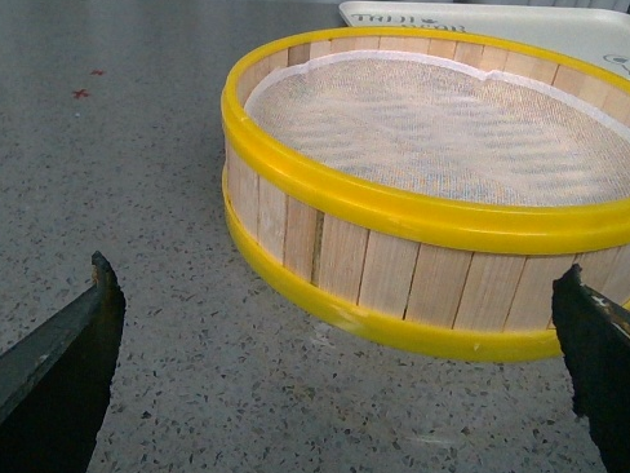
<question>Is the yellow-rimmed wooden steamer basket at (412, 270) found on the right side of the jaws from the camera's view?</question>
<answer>Yes.</answer>
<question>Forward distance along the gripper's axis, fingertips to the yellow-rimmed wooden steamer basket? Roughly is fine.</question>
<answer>Roughly 6 centimetres ahead of the tips.</answer>
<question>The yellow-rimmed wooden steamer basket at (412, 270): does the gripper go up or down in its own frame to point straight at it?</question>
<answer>Shift down.</answer>
